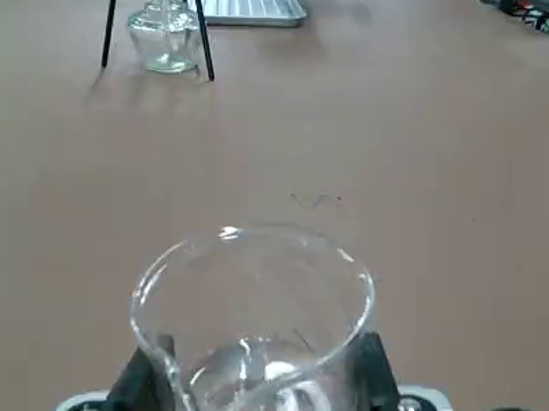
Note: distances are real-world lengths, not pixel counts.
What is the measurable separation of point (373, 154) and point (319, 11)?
19.49 inches

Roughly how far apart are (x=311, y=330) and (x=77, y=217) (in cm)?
16.7

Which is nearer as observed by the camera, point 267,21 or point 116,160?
point 116,160

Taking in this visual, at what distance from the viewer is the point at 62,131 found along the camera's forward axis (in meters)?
0.402

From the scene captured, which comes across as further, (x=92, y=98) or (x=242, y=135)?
(x=92, y=98)

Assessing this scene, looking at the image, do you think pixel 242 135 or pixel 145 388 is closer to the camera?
pixel 145 388

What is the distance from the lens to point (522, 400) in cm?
20.9

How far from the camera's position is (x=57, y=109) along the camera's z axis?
438 millimetres

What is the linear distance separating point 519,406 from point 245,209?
0.176 metres

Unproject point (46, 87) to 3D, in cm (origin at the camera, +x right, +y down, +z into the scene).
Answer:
(-20.6, -10.7, 48.1)

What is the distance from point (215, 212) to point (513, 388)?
0.179m

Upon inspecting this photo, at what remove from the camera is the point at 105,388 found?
0.210 metres

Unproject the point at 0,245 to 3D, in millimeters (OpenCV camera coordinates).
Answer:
(-142, 20, 283)

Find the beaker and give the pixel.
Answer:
(252, 362)

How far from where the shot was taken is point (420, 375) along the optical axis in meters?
0.219

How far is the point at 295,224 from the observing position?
1.014ft

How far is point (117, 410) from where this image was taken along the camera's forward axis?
0.372 feet

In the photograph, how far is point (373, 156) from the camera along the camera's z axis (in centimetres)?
38.8
